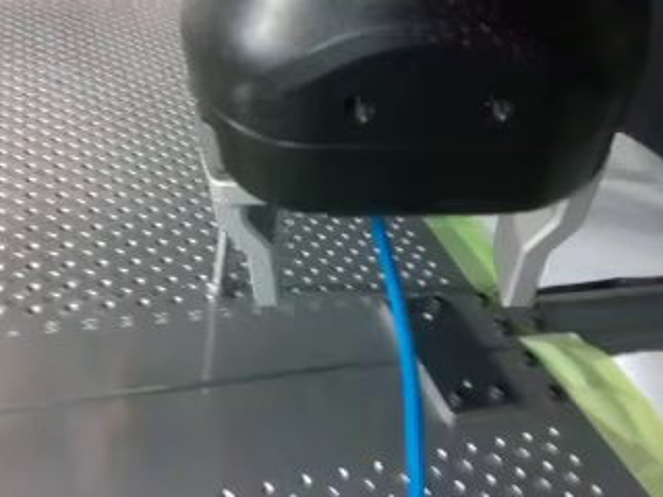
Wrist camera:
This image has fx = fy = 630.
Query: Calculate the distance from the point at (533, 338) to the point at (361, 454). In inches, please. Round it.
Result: 7 in
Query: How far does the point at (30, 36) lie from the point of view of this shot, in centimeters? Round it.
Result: 67 cm
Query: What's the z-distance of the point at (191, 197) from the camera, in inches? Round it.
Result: 19 in
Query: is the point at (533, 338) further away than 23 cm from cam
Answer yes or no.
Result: yes
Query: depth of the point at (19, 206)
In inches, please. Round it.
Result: 17 in
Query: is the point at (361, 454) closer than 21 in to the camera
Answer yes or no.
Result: yes
